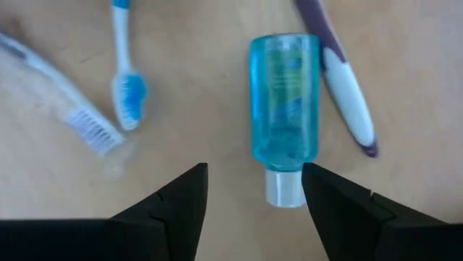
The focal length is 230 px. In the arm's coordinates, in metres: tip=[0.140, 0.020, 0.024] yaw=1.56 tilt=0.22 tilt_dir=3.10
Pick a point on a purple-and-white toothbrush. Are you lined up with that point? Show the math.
Purple-and-white toothbrush: pixel (347, 86)
Where the gripper would land: (250, 155)
Error right in the image ≈ 0.053 m
Error up in the image ≈ 0.041 m
Image right, in the arm's axes = (cos(yaw), sin(yaw)) = (cos(1.56), sin(1.56)) = (0.011, 1.000)
Image up, in the arm's axes = (-sin(yaw), cos(yaw)) = (-1.000, 0.011)
Move = error right * image right + error up * image up = 0.053 * (0.011, 1.000) + 0.041 * (-1.000, 0.011) = (-0.040, 0.053) m
Goal = tip + move = (0.140, 0.020) + (-0.040, 0.053) = (0.100, 0.073) m
Length of the move = sqrt((-0.040)^2 + 0.053^2) = 0.066 m
Lined up (within 0.02 m)? 0.066 >= 0.02, so no
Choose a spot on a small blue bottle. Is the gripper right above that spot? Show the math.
Small blue bottle: pixel (284, 109)
Where the gripper would land: (250, 155)
Error right in the image ≈ 0.016 m
Error up in the image ≈ 0.028 m
Image right, in the arm's axes = (cos(yaw), sin(yaw)) = (cos(1.56), sin(1.56)) = (0.011, 1.000)
Image up, in the arm's axes = (-sin(yaw), cos(yaw)) = (-1.000, 0.011)
Move = error right * image right + error up * image up = 0.016 * (0.011, 1.000) + 0.028 * (-1.000, 0.011) = (-0.028, 0.016) m
Goal = tip + move = (0.140, 0.020) + (-0.028, 0.016) = (0.112, 0.036) m
Length of the move = sqrt((-0.028)^2 + 0.016^2) = 0.032 m
Lined up (within 0.02 m)? 0.032 >= 0.02, so no
